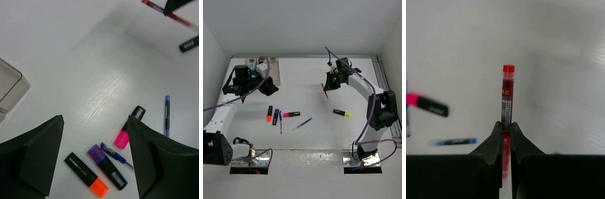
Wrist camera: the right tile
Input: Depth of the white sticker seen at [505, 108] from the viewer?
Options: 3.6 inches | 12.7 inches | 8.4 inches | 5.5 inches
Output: 5.5 inches
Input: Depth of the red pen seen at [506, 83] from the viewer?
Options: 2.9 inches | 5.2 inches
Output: 5.2 inches
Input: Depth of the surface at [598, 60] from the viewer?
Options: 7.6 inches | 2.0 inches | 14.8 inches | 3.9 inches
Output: 7.6 inches
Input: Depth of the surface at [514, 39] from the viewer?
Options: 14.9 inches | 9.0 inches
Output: 9.0 inches
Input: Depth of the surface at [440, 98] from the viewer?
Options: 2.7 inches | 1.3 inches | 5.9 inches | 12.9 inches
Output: 12.9 inches
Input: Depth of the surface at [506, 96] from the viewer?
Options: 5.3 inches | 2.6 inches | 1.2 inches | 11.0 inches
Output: 5.3 inches
